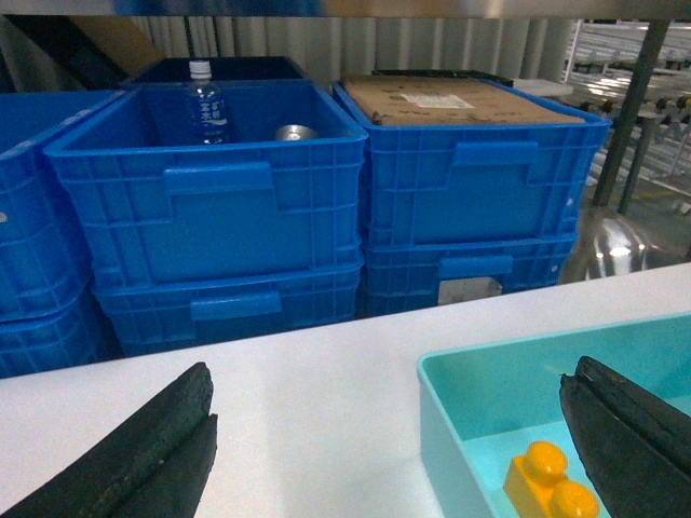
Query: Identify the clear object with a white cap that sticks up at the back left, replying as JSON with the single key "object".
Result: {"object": "plastic bottle"}
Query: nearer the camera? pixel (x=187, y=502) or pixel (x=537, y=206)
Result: pixel (x=187, y=502)
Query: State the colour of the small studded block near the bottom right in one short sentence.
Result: The block is orange.
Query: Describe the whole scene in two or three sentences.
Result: Two dark gripper fingers reach in over a white tabletop, with a teal bin holding an orange studded block on the right. Behind the table are stacked blue plastic crates, one with a bottle in it and another with a flat piece of cardboard on top. Metal racking is visible in the background at the upper right.
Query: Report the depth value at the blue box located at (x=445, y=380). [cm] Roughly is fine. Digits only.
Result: 34
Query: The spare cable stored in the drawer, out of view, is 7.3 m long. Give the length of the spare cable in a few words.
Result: 7.3 m long
